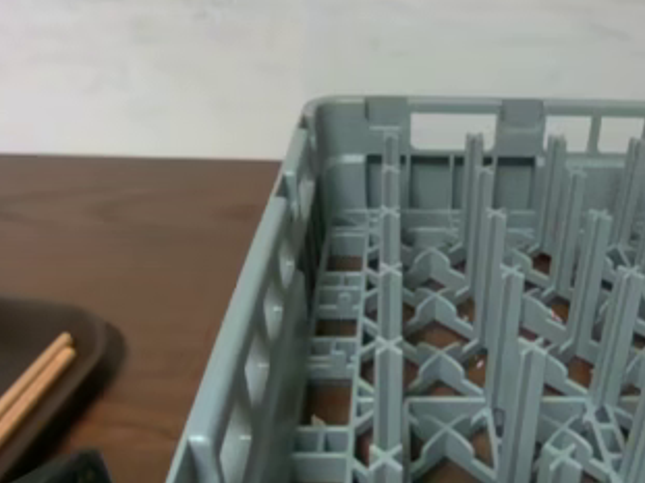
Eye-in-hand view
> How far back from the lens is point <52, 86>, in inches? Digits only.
24.4
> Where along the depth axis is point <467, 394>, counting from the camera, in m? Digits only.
0.326
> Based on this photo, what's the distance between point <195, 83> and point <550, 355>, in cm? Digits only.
39.0
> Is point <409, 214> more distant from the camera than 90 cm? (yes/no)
No.
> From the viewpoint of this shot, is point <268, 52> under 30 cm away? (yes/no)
No.
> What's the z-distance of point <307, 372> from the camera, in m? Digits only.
0.348
